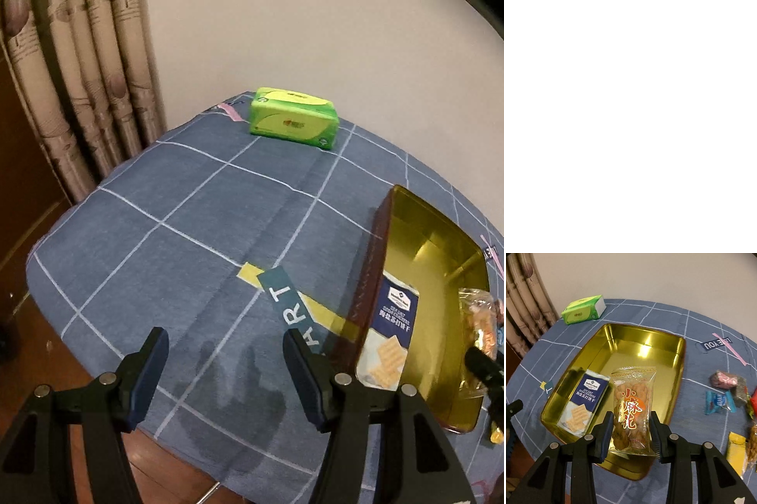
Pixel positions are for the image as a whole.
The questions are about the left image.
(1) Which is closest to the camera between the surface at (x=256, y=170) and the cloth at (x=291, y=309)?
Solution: the cloth at (x=291, y=309)
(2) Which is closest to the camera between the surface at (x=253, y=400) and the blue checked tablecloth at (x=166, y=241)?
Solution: the surface at (x=253, y=400)
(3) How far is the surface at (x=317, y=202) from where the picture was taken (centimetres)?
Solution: ~27.0 cm
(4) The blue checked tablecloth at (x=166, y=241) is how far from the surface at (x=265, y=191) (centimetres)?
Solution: ~12.5 cm
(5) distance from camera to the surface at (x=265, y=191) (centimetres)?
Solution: ~27.1 cm
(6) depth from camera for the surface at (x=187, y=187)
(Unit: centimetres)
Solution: ~26.7 cm
